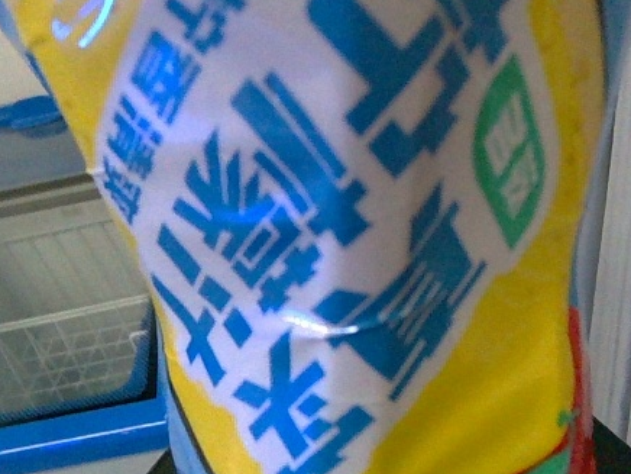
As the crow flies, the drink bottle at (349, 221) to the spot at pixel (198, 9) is twenty-three millimetres.
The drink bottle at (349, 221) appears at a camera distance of fifty-three millimetres.
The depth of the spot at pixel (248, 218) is fifty-five millimetres.
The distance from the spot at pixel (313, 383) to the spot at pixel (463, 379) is sixteen millimetres.
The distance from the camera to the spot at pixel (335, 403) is fifty-six millimetres.
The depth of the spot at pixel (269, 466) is fifty-eight millimetres.
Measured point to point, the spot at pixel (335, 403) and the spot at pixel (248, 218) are twenty millimetres apart.
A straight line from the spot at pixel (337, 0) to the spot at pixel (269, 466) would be forty-five millimetres long.
